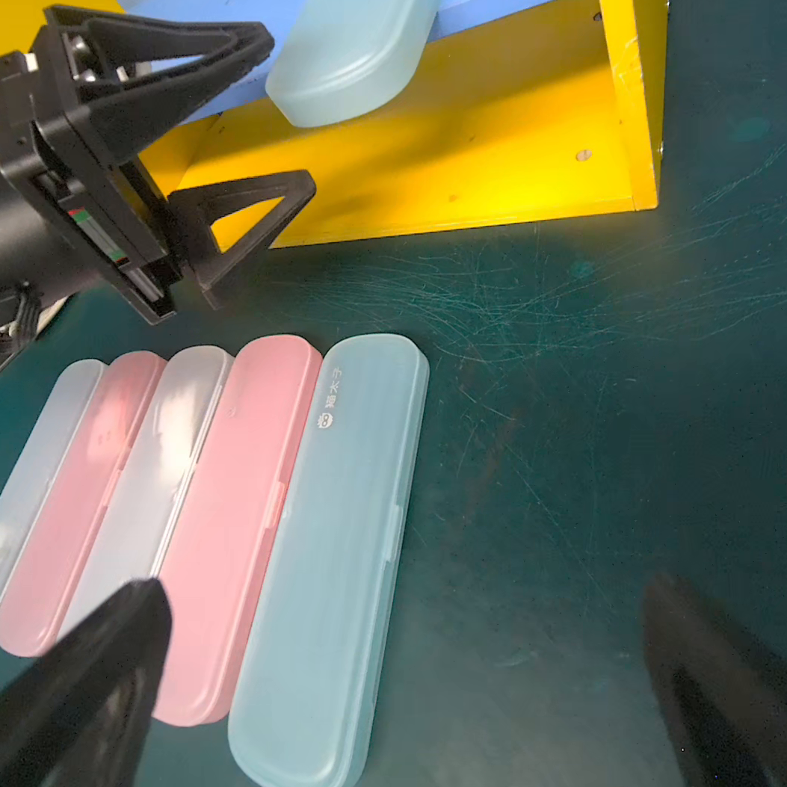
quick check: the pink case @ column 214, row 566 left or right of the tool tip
left

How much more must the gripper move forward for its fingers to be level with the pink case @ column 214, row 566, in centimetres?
14.9 cm

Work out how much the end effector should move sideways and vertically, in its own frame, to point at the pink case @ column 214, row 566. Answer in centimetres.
11.0 cm left, 17.0 cm down

